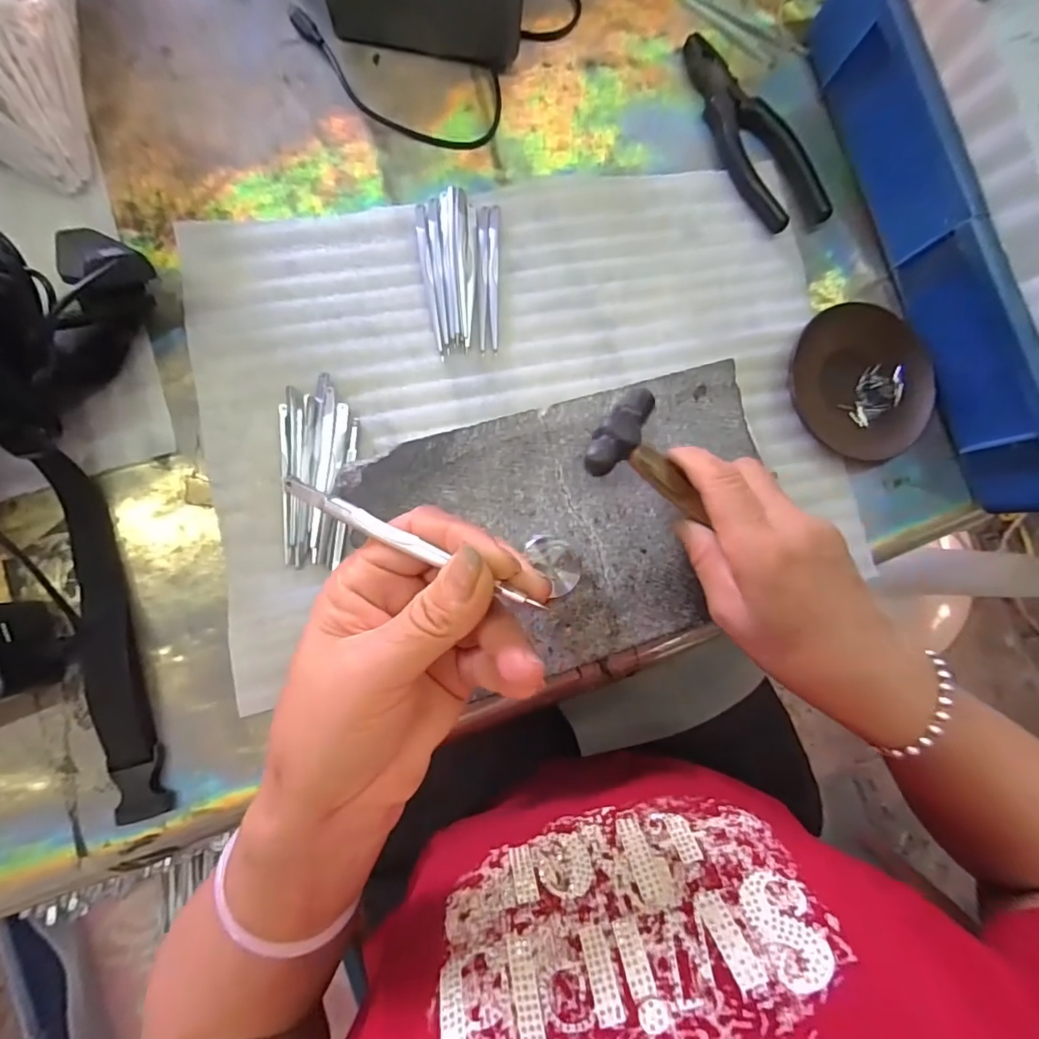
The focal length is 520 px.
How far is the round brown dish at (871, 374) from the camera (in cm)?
38.6
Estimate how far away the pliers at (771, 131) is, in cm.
39.2
